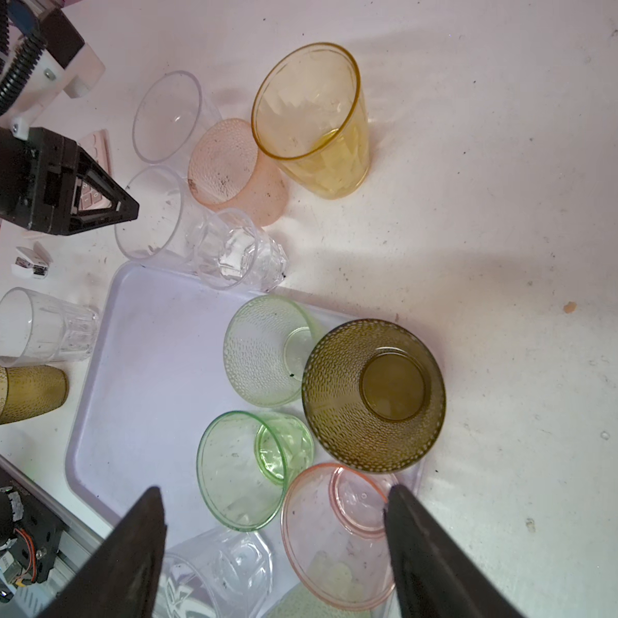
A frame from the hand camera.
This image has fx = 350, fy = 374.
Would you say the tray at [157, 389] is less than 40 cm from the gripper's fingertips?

Yes

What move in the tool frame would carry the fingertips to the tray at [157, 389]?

Left by 12.1 cm, then down by 16.0 cm, then forward by 24.6 cm

